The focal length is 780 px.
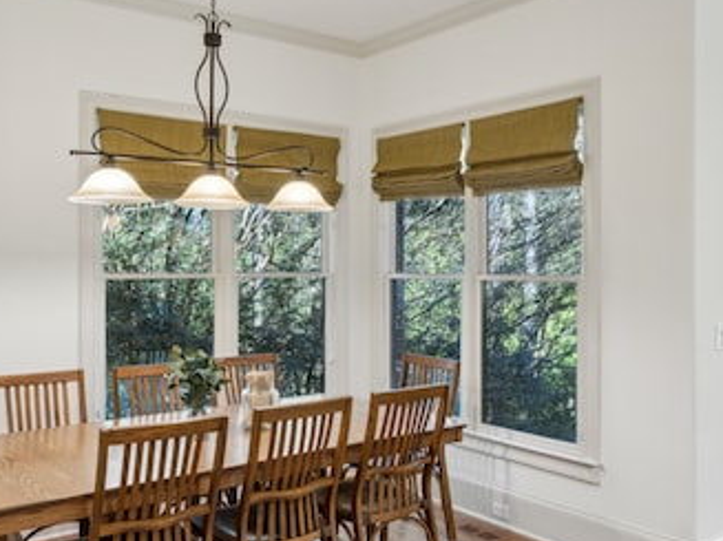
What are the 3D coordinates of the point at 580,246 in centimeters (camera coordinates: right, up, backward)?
(113, 13, -404)

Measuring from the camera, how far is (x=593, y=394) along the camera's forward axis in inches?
155

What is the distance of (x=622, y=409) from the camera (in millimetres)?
3788

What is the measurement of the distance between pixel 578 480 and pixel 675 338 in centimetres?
91

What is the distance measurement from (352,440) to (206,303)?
5.96ft

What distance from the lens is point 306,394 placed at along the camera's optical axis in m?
5.16

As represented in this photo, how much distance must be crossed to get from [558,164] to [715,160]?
29.6 inches

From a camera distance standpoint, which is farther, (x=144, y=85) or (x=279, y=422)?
(x=144, y=85)

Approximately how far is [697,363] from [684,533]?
76 cm

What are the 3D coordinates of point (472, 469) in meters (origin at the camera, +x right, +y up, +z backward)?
(0.65, -1.16, -4.58)

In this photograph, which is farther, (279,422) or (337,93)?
(337,93)

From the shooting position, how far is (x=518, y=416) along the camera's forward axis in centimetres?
441

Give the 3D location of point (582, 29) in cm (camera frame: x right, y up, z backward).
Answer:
(111, 121, -393)

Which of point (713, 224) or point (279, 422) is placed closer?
point (279, 422)

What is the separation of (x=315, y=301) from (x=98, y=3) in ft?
7.35

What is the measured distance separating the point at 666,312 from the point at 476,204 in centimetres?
142

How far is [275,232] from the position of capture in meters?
5.05

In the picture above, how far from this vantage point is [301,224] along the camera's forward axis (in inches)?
204

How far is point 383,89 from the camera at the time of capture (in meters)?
5.19

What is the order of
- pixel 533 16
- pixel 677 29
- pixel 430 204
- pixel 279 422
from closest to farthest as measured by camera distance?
pixel 279 422, pixel 677 29, pixel 533 16, pixel 430 204

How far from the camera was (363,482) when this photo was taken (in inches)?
124

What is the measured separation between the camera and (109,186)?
290 centimetres

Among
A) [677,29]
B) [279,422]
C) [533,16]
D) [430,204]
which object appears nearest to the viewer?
[279,422]
